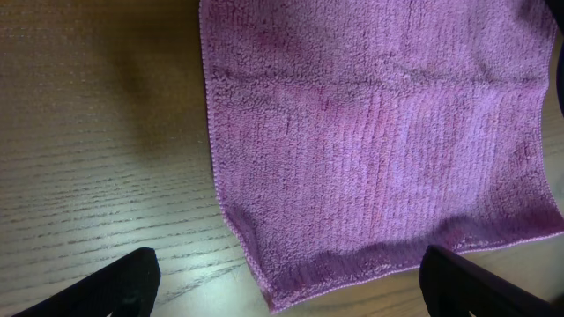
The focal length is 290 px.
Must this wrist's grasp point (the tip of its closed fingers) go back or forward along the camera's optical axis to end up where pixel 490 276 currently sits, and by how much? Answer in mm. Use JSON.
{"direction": "back", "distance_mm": 25}

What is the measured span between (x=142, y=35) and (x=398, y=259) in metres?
0.235

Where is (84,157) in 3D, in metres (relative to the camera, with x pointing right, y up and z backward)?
(-0.109, 0.001, -0.155)

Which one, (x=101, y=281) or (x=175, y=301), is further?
(x=175, y=301)

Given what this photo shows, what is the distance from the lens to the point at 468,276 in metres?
0.070

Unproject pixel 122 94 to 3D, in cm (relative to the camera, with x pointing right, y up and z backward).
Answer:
(-8.9, 3.5, -15.5)

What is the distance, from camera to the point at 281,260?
0.650ft

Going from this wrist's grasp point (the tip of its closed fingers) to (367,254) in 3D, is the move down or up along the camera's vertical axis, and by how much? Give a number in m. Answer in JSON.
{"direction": "down", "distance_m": 0.042}

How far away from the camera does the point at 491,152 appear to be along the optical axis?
10.27 inches

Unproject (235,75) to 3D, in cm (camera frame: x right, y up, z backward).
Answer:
(-2.9, 5.0, -17.1)

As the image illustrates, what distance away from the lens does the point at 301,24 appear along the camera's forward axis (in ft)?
0.584

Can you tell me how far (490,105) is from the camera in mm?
250

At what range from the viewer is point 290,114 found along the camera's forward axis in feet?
0.612

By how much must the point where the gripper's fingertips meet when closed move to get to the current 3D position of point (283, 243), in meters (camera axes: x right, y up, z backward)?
(0.000, -0.026, -0.107)

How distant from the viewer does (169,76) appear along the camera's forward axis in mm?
161

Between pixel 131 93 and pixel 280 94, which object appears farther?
pixel 280 94

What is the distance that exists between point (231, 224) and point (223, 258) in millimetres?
31

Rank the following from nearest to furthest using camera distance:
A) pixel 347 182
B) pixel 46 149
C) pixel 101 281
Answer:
pixel 101 281 → pixel 46 149 → pixel 347 182

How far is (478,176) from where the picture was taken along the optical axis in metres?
0.260

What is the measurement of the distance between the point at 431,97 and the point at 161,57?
193 mm

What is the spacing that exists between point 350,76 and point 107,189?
0.166 m

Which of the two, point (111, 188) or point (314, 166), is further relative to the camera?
point (314, 166)

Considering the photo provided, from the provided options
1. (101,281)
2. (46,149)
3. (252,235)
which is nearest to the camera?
(101,281)

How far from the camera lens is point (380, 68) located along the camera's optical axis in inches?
7.85

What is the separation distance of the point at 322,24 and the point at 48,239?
8.05 inches

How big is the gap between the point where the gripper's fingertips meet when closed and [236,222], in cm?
9.3

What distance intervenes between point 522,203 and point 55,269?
369 millimetres
